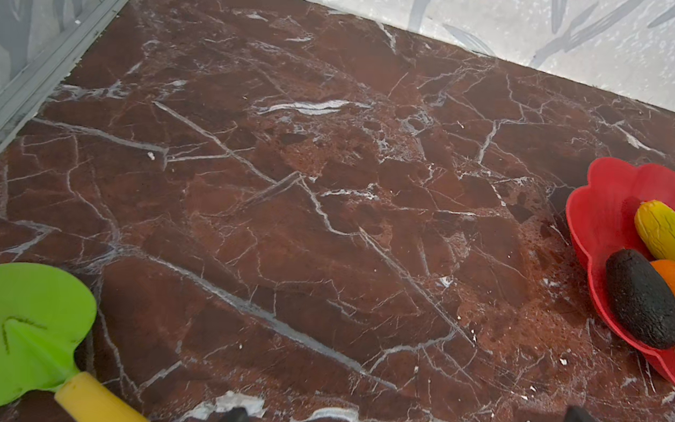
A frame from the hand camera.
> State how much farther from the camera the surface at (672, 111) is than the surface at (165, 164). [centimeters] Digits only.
16.1
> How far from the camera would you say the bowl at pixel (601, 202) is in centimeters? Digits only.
35.7
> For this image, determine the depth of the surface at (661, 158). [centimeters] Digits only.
45.0
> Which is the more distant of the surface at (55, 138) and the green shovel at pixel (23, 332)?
surface at (55, 138)
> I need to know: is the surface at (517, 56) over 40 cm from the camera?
yes
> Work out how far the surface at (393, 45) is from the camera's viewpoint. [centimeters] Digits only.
49.3
